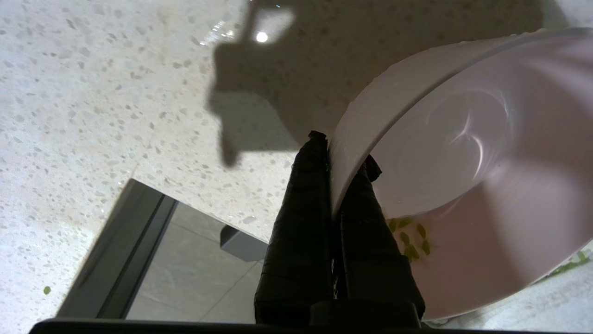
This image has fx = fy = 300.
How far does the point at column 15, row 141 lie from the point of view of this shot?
Seen from the camera, the point at column 15, row 141 lies at a depth of 0.157 m.

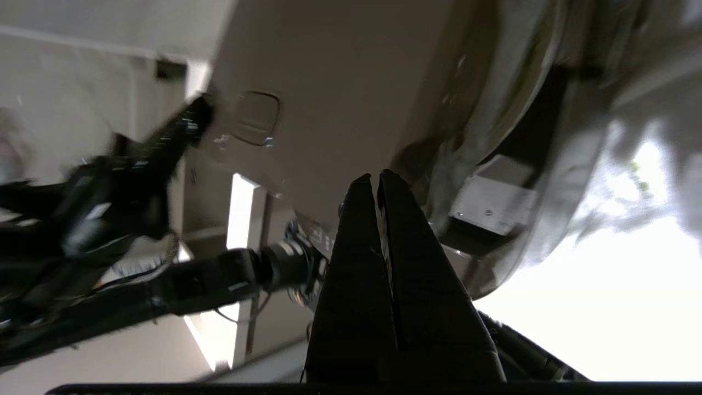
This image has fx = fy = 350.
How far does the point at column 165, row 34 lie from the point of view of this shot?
Seen from the camera, the point at column 165, row 34 lies at a depth of 0.580 m.

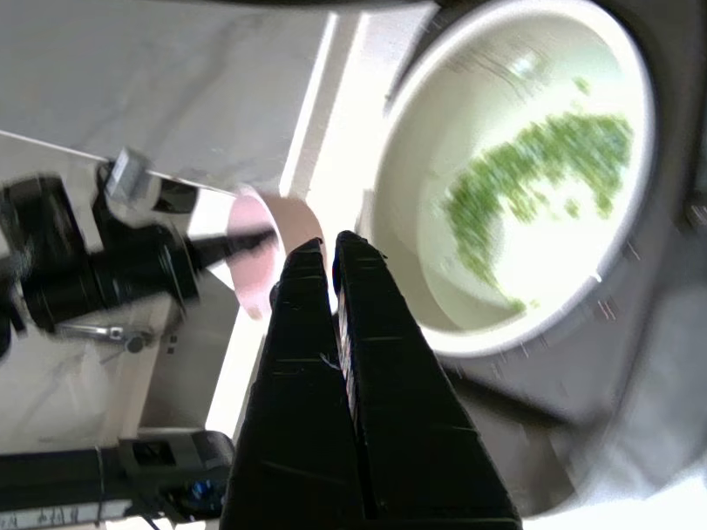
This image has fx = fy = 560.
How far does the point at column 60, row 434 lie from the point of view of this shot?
Seen from the camera, the point at column 60, row 434 lies at a depth of 1.344 m.

